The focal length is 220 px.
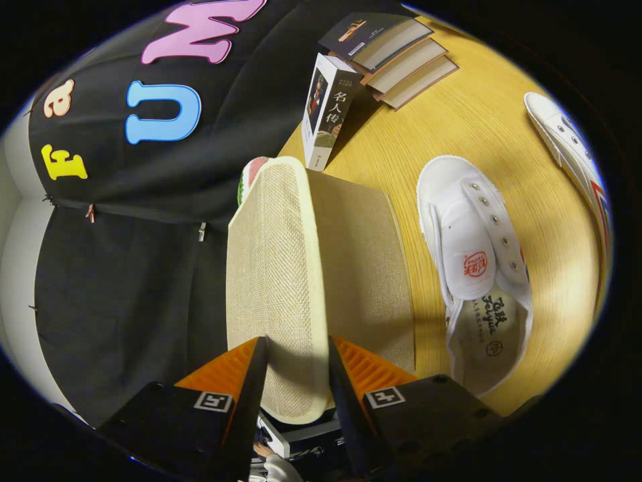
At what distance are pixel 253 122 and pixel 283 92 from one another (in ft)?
0.55

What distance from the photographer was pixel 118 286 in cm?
71.8

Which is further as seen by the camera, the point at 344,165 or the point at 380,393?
the point at 344,165

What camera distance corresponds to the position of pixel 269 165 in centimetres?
19.7

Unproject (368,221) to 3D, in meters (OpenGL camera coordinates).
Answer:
(0.053, 0.025, -0.242)

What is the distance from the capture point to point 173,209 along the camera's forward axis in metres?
0.97

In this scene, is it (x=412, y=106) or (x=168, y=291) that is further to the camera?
(x=168, y=291)

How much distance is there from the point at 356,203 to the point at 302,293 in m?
0.14

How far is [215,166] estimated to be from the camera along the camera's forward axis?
0.80 meters

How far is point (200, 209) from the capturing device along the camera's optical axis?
103.4 centimetres

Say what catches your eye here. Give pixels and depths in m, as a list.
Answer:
- wooden tabletop [457, 127]: 0.199 m

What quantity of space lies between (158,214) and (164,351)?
2.701 ft

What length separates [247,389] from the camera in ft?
0.24

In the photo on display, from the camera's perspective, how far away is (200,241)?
103.9 cm

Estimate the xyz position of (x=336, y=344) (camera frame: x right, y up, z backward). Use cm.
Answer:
(1.2, -7.7, -13.0)

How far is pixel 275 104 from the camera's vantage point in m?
0.58

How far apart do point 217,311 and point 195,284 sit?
188 mm

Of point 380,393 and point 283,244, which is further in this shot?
point 283,244
